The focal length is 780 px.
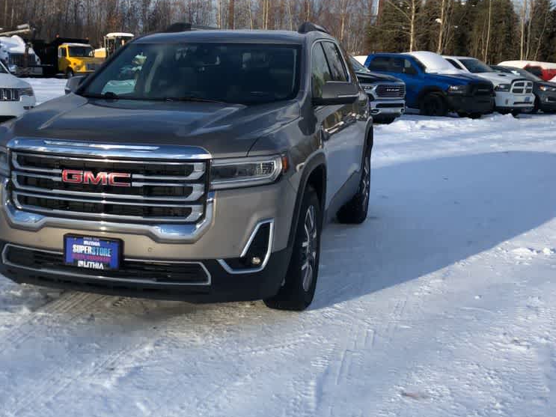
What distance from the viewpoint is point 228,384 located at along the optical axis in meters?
3.84

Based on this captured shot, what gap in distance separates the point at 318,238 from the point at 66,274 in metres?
1.74

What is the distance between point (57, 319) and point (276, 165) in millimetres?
1608

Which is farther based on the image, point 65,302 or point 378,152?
point 378,152

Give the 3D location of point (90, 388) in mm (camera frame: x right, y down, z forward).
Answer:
(-897, 860, 3666)

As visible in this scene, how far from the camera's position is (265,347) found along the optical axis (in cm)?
436

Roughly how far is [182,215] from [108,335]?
872 mm

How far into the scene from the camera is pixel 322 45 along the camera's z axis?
6559mm

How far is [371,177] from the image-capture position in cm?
1085

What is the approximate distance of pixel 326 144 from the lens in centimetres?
549

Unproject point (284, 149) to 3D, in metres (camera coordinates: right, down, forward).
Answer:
(0.04, -0.33, 4.44)

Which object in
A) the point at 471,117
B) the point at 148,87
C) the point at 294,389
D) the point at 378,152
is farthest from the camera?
the point at 471,117

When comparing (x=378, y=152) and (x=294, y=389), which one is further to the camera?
(x=378, y=152)

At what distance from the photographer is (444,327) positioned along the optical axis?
4883 millimetres

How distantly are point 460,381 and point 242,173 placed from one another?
5.09 ft

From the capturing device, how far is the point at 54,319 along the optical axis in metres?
4.57

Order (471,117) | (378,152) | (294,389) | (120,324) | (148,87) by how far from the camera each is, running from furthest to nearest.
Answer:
(471,117) > (378,152) > (148,87) > (120,324) > (294,389)

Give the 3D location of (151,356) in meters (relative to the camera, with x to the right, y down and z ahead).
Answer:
(-0.67, 0.79, 4.11)

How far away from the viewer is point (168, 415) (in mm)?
3452

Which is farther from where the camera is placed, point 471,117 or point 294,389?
point 471,117

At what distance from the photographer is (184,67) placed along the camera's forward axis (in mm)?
5601

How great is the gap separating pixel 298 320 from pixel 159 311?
87 cm

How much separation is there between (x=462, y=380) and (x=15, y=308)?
2639 mm
